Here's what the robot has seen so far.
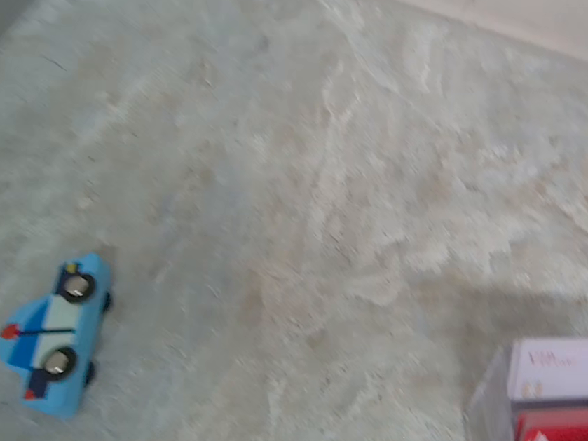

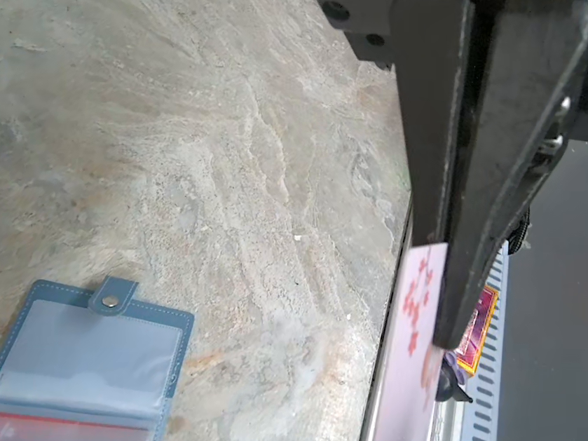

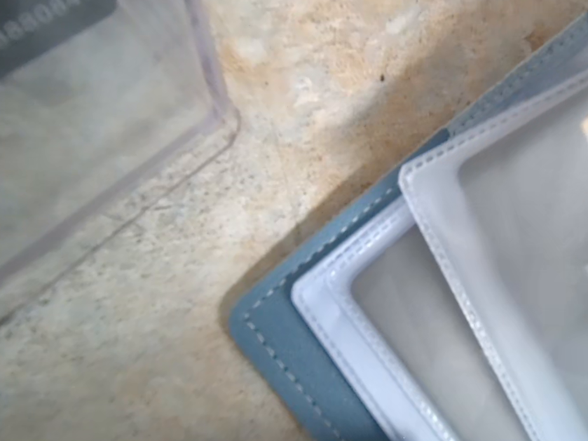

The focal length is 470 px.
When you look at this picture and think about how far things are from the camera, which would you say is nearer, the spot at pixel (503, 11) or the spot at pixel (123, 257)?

the spot at pixel (123, 257)

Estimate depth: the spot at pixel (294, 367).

Its depth is about 9.1 cm.

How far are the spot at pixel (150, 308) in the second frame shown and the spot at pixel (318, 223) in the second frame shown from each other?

They're about 16.1 cm apart.

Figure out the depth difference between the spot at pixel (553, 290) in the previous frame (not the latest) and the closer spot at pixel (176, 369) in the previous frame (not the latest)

About 14.5 cm.

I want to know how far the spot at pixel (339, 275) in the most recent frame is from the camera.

Roughly 9.1 cm from the viewpoint.

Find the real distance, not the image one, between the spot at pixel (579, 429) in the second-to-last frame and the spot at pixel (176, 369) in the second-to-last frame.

The distance is about 40.1 cm.

